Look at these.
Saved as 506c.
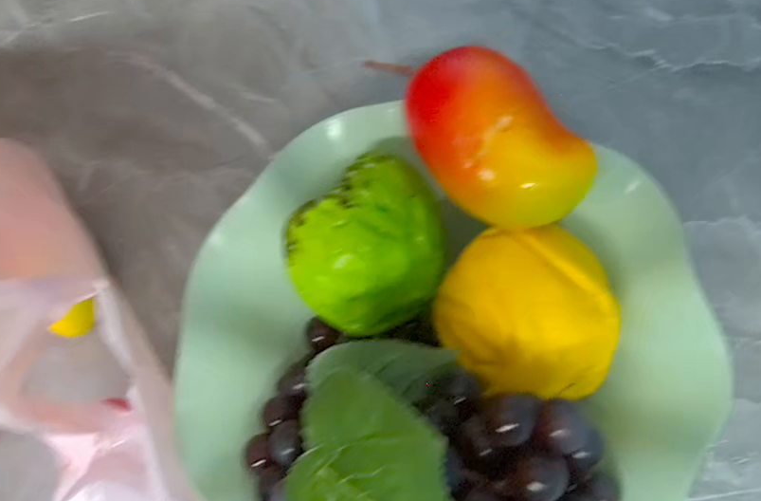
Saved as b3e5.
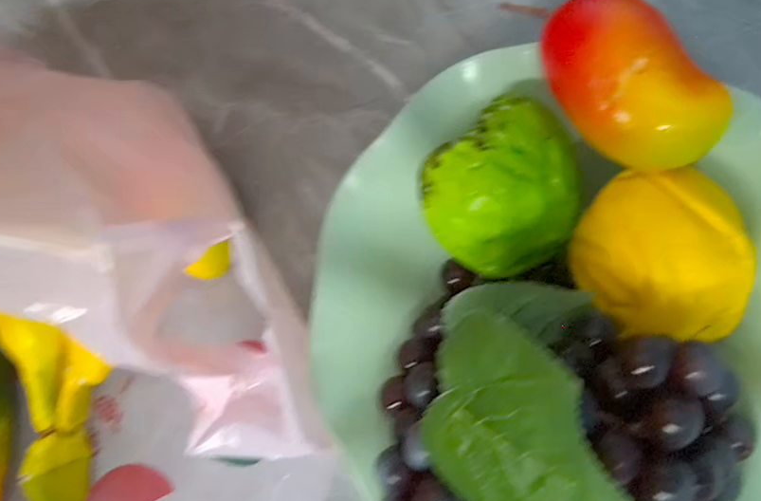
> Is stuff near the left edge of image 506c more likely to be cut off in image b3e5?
No
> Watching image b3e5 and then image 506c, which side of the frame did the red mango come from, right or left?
Right
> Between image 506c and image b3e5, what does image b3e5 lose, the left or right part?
Right
